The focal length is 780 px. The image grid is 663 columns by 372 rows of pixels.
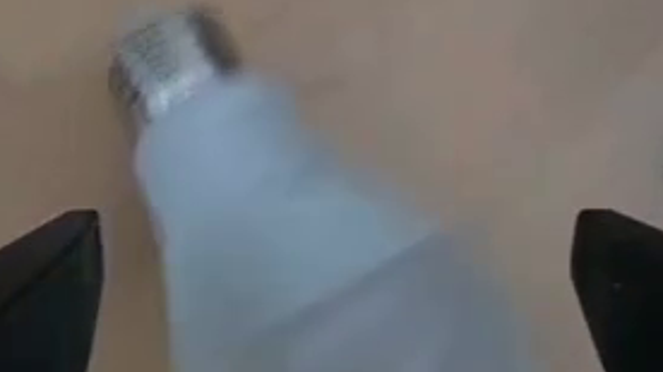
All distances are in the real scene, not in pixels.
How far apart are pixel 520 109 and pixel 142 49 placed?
0.268 feet

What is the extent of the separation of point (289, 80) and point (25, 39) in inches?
2.14

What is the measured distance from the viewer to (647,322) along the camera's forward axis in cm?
9.5

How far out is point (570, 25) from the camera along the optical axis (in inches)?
6.91

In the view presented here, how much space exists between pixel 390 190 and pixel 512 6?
0.165 ft

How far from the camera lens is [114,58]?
0.503ft

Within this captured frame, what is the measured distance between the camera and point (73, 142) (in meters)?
0.15

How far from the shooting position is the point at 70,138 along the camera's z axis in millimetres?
151

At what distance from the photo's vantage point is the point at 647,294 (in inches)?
3.70

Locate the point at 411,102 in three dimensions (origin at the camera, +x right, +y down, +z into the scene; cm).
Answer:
(1.7, -1.8, 16.7)

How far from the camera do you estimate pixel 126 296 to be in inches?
5.98

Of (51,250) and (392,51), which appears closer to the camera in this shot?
(51,250)

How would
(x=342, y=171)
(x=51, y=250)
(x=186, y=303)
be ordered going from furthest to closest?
(x=342, y=171) → (x=186, y=303) → (x=51, y=250)

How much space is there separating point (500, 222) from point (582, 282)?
0.06 meters

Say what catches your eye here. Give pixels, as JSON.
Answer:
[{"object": "lightbulb", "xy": [323, 306]}]

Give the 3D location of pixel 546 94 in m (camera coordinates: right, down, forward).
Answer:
(0.047, -0.020, 0.173)

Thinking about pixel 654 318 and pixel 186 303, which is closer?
pixel 654 318

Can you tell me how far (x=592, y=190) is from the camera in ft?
0.57
